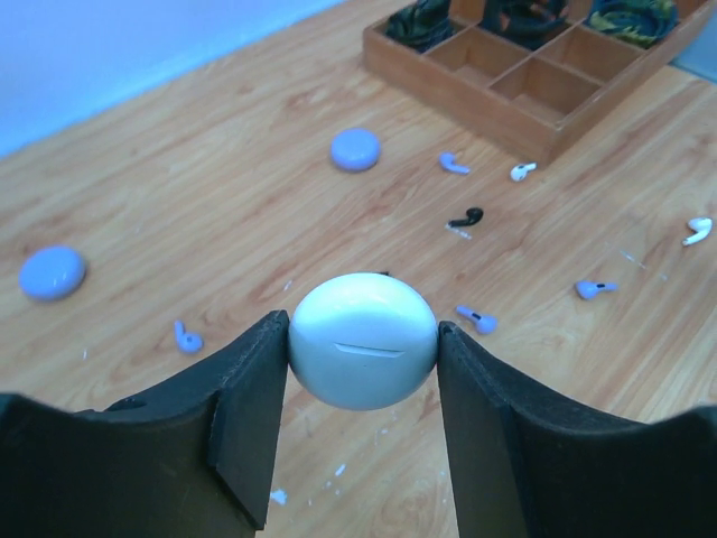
Query: How far does the spot at (264,182) lie from the point of view of this shot?
a. 0.12 metres
b. 0.23 metres
c. 0.44 metres
d. 0.06 metres
Result: c. 0.44 metres
Query: Estimate depth: the spot at (396,59).
a. 1.64 metres
b. 0.89 metres
c. 0.49 metres
Result: c. 0.49 metres
Query: which of the spot at (112,426) and the spot at (697,334) does the camera see from farther away
a. the spot at (697,334)
b. the spot at (112,426)
Result: a. the spot at (697,334)
Query: In this picture, how far from the camera is the spot at (401,331)?
a. 0.13 metres
b. 0.37 metres
c. 0.22 metres
Result: a. 0.13 metres
Query: What's the range from the camera to the spot at (540,141)?
a. 0.21 metres
b. 0.41 metres
Result: b. 0.41 metres
Query: How much distance separates the camera from the spot at (624,21)?
a. 0.49 metres
b. 0.80 metres
Result: a. 0.49 metres
